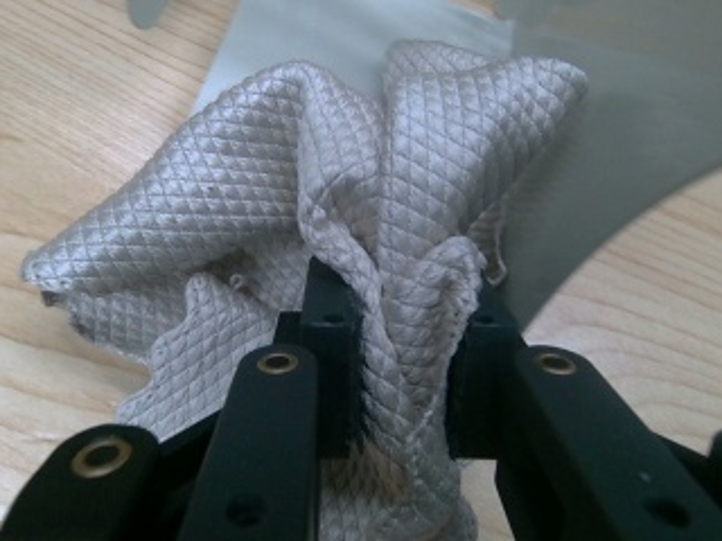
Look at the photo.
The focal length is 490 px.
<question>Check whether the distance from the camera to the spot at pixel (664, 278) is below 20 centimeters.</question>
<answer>Yes.</answer>
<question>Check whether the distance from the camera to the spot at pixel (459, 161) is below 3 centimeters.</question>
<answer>No.</answer>
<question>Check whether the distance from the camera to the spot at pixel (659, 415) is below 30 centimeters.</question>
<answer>Yes.</answer>
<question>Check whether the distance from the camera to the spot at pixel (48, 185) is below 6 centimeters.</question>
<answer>No.</answer>
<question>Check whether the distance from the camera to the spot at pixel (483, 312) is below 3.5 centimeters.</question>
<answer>No.</answer>
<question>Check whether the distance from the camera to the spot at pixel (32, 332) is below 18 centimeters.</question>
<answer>Yes.</answer>
